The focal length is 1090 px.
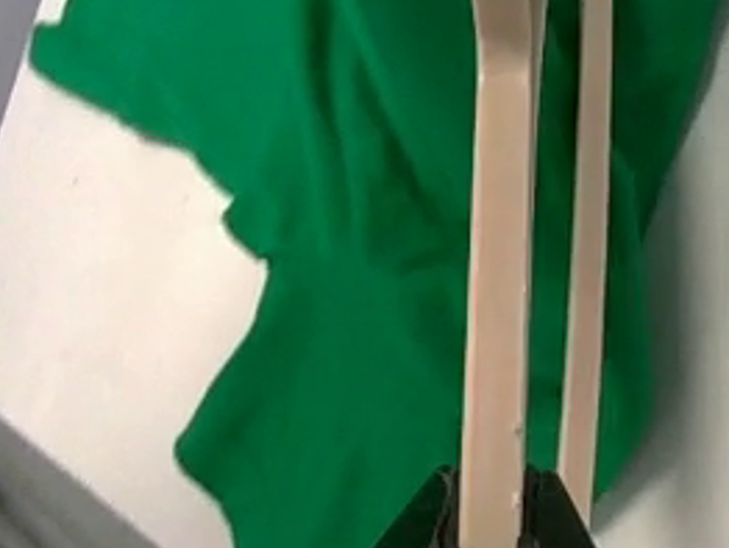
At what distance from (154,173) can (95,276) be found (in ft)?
0.208

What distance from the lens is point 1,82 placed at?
2.593 ft

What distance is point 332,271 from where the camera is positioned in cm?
38.2

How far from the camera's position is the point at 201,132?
1.599 ft

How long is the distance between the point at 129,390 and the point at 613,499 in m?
0.290

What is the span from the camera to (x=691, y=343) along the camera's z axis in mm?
261

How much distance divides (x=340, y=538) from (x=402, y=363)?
6.1 centimetres

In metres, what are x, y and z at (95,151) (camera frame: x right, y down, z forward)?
(-0.138, -0.063, 0.613)

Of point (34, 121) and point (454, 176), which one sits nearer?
point (454, 176)

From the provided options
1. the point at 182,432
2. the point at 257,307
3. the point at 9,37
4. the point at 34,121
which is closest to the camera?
the point at 257,307

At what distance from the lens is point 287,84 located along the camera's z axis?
0.431 m

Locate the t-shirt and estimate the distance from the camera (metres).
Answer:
(324, 54), 0.423 metres

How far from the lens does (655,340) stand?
0.890 ft

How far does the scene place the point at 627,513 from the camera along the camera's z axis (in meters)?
0.262

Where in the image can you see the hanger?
[491, 190]

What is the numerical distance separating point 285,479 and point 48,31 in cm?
39.0

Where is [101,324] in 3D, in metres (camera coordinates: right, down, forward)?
(-0.124, 0.025, 0.549)

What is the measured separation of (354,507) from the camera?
0.347m

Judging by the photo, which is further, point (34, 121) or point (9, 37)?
point (9, 37)
